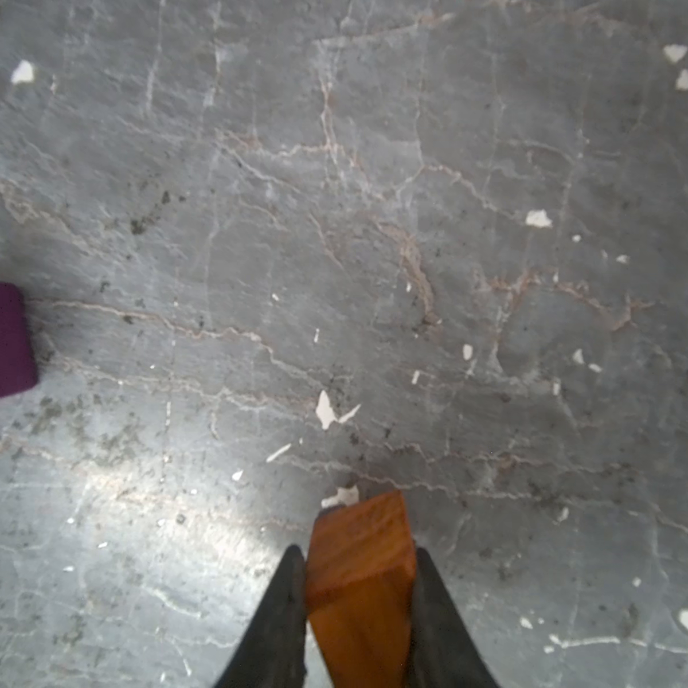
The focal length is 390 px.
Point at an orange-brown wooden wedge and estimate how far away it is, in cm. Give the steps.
Location: (362, 543)
Edges: (305, 589), (411, 589)
Span in pixels = 411 − 305 = 106 px
Real span ≈ 2.2 cm
Distance = focal length × real span ÷ span in pixels = 390 × 2.2 ÷ 106 = 8.1 cm
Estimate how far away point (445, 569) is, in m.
0.11
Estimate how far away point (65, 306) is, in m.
0.10
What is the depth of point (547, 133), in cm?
10.2
